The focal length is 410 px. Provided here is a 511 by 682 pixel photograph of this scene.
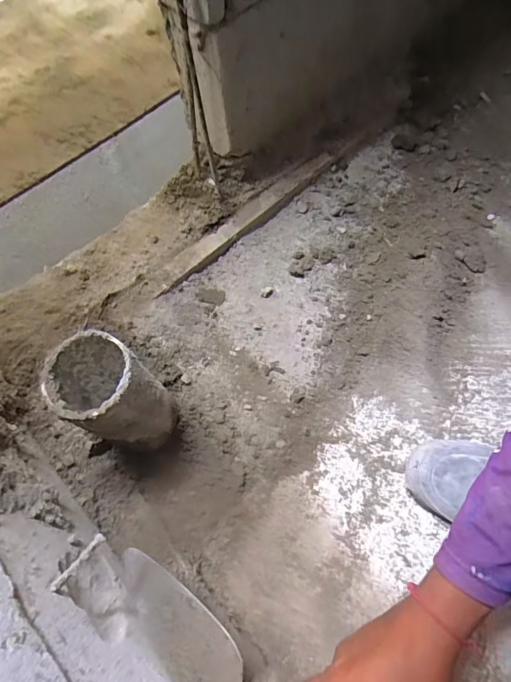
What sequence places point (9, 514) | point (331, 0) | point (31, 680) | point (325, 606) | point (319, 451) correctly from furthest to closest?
point (331, 0) → point (319, 451) → point (325, 606) → point (9, 514) → point (31, 680)

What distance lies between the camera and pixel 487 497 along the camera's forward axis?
1.033ft

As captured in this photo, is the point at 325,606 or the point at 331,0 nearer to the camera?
the point at 325,606

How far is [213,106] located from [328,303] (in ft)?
1.128

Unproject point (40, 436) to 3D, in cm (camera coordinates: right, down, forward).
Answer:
(-26.8, 11.9, 51.4)

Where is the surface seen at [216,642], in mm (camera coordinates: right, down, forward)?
(-30, 226, 309)

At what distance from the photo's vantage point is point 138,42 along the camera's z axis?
845mm

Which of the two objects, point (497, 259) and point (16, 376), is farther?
point (497, 259)

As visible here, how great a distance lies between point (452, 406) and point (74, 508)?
483 mm

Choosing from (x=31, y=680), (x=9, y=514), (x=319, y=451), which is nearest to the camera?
(x=31, y=680)

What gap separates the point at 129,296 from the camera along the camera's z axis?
61.8 centimetres

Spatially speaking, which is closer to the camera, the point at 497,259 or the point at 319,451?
the point at 319,451

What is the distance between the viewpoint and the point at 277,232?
69.9cm

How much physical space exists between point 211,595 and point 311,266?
0.470 meters

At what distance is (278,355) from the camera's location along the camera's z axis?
1.981 feet

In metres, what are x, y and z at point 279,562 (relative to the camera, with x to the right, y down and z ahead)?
(0.029, 0.263, 0.489)

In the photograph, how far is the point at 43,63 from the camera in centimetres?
81.7

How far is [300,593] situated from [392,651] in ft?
0.632

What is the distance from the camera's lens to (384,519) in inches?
19.94

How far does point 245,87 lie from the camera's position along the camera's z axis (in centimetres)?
60.0

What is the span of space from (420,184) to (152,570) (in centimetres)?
68.6

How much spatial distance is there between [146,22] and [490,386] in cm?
95.7

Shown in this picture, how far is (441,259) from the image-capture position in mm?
611
